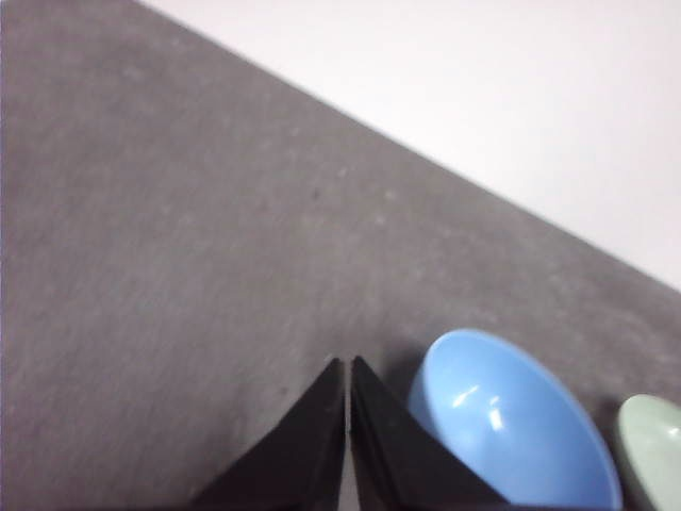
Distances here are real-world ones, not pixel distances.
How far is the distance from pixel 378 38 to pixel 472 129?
19.2cm

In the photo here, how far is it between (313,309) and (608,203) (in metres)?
0.644

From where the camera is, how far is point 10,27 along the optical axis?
0.433 metres

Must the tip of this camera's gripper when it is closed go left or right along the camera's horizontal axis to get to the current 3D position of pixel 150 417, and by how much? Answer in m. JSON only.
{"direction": "left", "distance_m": 0.097}

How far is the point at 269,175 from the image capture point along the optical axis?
468 millimetres

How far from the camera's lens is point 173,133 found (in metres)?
0.436

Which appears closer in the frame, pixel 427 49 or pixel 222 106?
pixel 222 106

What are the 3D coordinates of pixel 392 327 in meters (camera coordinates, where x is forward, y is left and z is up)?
(0.385, -0.035, -0.057)

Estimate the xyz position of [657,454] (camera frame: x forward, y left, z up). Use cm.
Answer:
(43.3, -27.6, -17.7)

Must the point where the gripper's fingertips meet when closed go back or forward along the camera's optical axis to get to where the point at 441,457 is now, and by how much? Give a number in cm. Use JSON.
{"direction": "back", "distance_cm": 4.6}

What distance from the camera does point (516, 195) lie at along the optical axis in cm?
78.8

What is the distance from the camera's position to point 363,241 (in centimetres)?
46.4

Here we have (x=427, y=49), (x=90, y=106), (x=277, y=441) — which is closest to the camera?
(x=277, y=441)

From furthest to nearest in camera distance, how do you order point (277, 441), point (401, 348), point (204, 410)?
point (401, 348), point (204, 410), point (277, 441)

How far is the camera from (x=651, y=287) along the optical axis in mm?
837

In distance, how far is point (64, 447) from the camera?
8.12 inches

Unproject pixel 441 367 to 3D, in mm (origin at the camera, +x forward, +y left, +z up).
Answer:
(318, -61, -73)

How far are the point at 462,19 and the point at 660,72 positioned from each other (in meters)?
0.294

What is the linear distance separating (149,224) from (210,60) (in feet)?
1.164

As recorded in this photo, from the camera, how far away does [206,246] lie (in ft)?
1.131

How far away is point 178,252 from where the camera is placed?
1.069 ft

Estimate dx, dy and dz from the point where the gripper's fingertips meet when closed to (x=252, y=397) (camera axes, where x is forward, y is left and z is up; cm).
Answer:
(14.8, 5.5, -4.9)

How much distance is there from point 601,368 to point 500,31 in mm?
441

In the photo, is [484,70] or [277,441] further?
[484,70]

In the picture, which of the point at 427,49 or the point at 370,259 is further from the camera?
the point at 427,49

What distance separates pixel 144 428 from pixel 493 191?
67.0 centimetres

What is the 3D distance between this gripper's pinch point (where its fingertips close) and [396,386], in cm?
22.6
